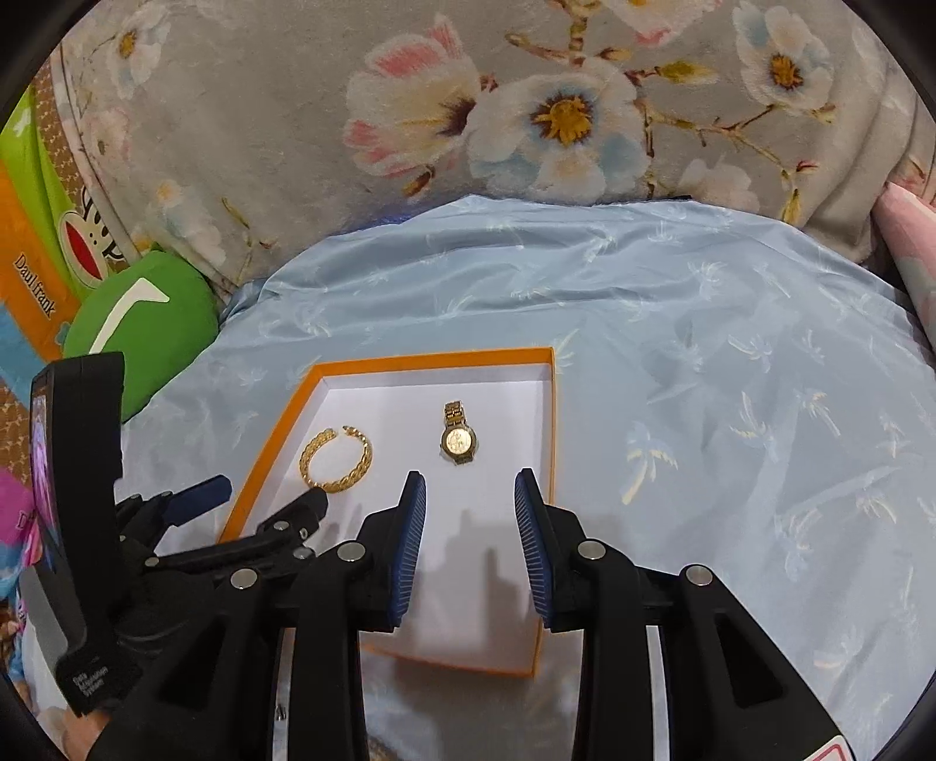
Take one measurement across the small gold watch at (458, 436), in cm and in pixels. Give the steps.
True span: about 4.1 cm
Edges: (456, 464), (462, 406)
Span in pixels = sqrt((462 - 456)^2 + (464 - 406)^2) = 58 px
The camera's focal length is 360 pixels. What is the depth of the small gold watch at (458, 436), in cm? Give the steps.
Depth = focal length * true span / span in pixels = 360 * 4.1 / 58 = 25.4 cm
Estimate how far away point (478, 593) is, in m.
0.172
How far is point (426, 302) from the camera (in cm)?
37.6
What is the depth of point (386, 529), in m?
0.087
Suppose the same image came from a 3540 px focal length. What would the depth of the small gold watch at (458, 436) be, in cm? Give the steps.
Depth = focal length * true span / span in pixels = 3540 * 4.1 / 58 = 250.2 cm
